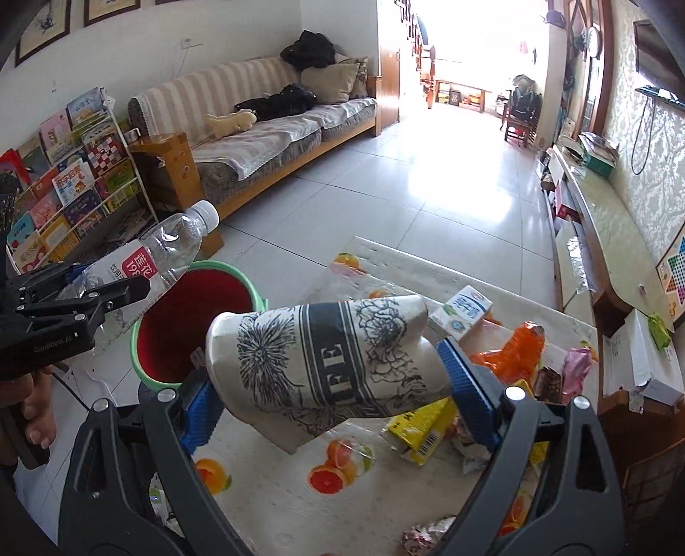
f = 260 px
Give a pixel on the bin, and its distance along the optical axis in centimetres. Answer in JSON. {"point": [189, 325], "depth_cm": 47.2}
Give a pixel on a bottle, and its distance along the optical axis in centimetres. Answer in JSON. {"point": [167, 252], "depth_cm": 17.3}
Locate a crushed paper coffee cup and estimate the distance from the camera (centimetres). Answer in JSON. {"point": [326, 368], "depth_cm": 8.2}
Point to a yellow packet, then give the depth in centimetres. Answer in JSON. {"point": [424, 428], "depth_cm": 22.5}
